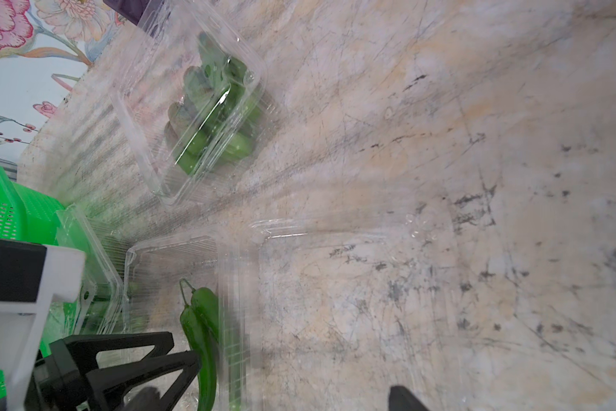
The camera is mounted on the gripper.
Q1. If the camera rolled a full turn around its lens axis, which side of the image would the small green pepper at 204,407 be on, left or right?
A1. left

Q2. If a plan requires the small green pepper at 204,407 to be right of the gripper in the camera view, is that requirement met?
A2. no

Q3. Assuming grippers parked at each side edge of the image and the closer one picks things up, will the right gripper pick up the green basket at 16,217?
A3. no

